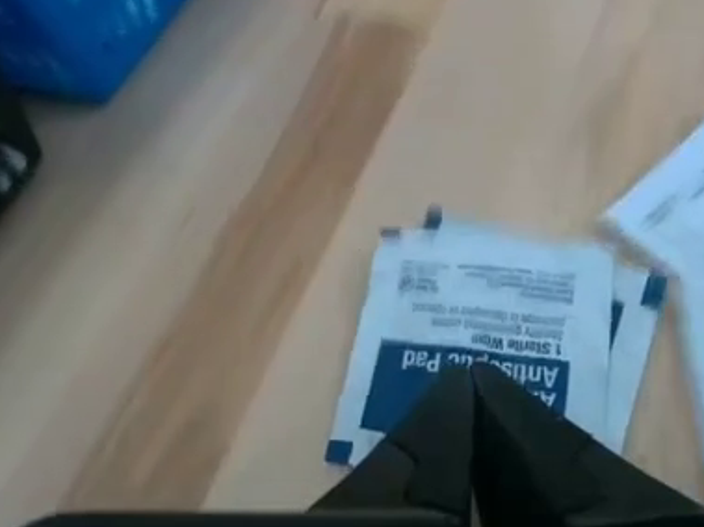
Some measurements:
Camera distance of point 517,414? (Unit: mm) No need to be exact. 80 mm.
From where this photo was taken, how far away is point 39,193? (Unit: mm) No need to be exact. 174 mm.
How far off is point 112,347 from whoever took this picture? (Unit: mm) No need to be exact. 140 mm.
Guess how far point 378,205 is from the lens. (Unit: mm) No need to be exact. 144 mm.
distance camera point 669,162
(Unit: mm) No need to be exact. 129 mm.
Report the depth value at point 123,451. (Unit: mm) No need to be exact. 126 mm.
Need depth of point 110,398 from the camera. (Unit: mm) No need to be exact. 133 mm.
